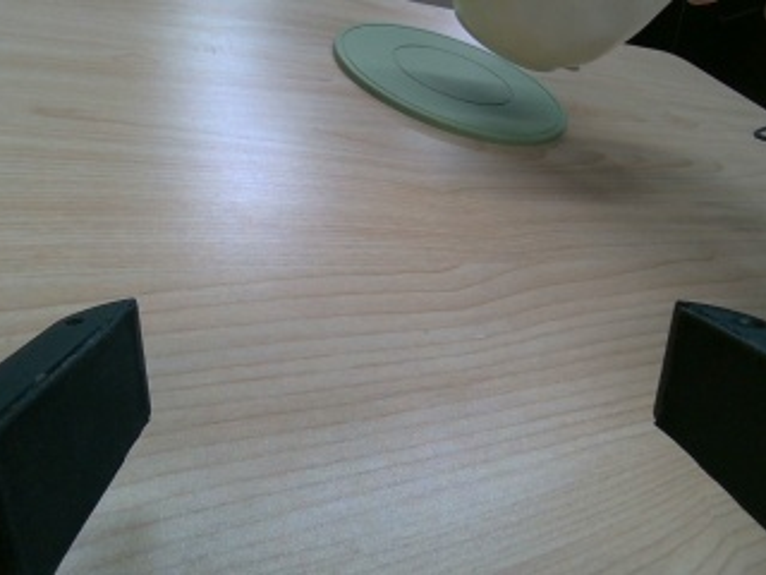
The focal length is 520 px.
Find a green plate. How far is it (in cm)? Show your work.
Pixel: (448, 82)
Endpoints: (336, 40), (564, 128)
Size in pixels = √((564 - 336)² + (128 - 40)²) = 244 px
Actual size ≈ 15.4 cm
Distance = focal length · actual size / size in pixels = 520 · 15.4 / 244 = 32.8 cm
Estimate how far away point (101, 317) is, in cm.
8.1
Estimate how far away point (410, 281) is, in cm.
18.8
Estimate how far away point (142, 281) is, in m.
0.156
